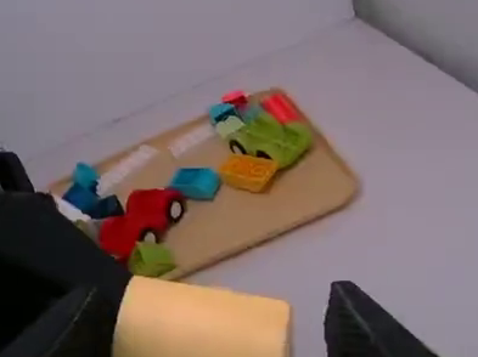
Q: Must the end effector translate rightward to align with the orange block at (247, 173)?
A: Yes.
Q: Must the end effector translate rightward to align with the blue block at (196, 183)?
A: No.
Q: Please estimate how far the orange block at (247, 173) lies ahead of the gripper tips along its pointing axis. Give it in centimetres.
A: The approach depth from the fingertips to the orange block at (247, 173) is about 37.5 cm.
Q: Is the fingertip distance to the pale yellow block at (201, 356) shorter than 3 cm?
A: Yes.
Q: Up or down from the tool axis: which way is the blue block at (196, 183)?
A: In the end effector's frame, the vertical direction toward the blue block at (196, 183) is down.
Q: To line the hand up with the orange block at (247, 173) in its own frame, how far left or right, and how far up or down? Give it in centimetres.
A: To line the gripper up with the orange block at (247, 173) in its own frame, it should move 3.4 cm to the right and 18.8 cm down.
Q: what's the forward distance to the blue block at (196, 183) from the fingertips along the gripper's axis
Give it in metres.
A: Ignoring sideways offset, the blue block at (196, 183) is ahead of the fingertips along the gripper's axis by 0.383 m.
